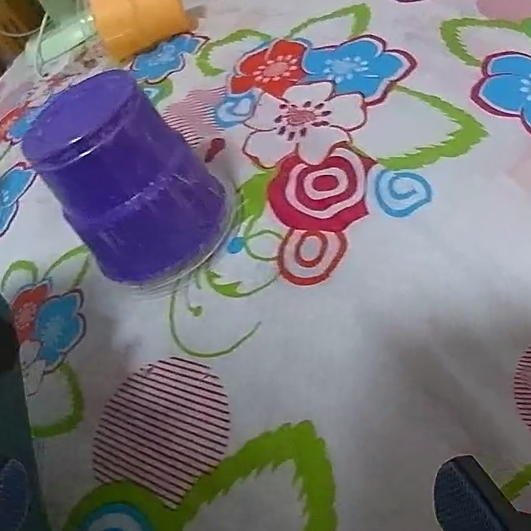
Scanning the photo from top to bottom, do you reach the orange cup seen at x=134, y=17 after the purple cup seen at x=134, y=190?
no
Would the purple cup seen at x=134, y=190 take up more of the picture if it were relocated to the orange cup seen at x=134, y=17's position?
no
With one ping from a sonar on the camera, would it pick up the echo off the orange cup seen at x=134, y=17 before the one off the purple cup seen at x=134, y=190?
no
